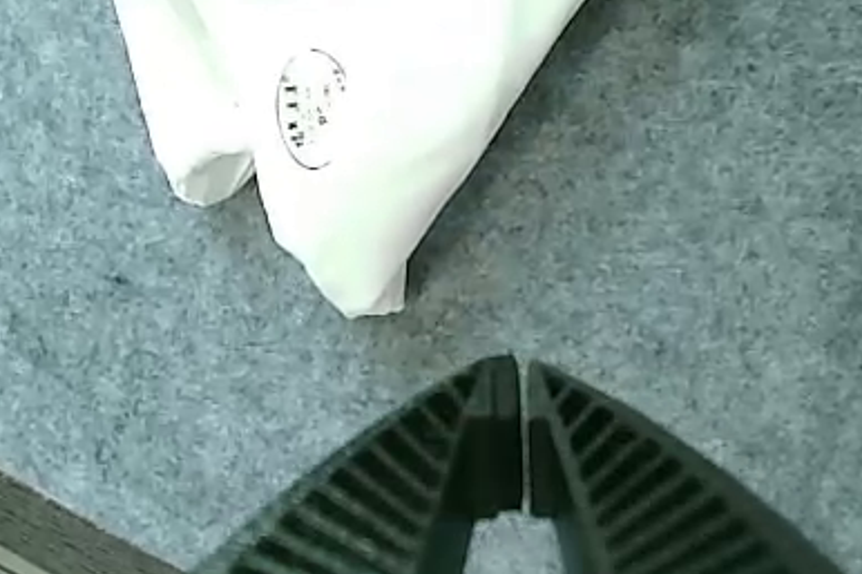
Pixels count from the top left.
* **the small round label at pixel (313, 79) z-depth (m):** 0.220
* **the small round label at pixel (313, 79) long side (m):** 0.025
